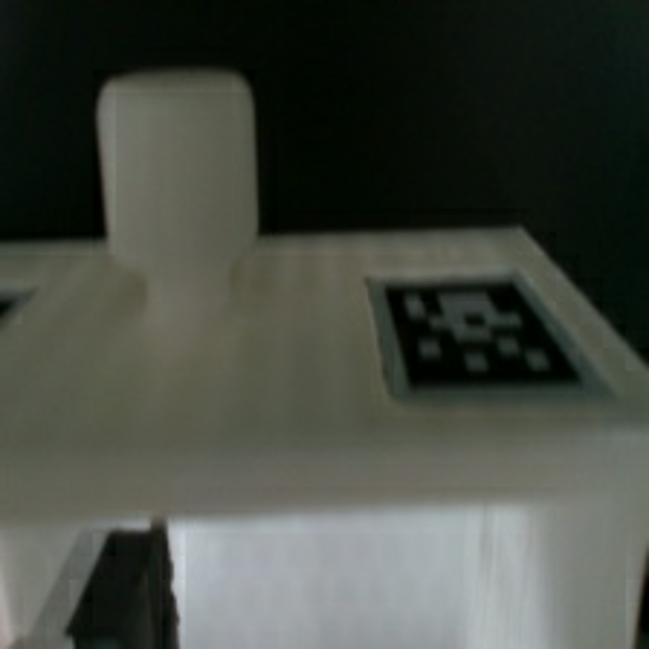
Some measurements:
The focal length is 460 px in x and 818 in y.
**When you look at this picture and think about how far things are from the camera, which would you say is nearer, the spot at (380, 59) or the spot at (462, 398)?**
spot at (462, 398)

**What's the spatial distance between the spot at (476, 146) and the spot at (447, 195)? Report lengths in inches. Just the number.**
0.3

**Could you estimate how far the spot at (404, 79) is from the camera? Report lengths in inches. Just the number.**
3.2

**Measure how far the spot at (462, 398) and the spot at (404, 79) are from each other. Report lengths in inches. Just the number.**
1.6

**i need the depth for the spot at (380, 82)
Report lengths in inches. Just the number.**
3.2

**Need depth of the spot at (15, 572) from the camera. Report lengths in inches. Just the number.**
3.7

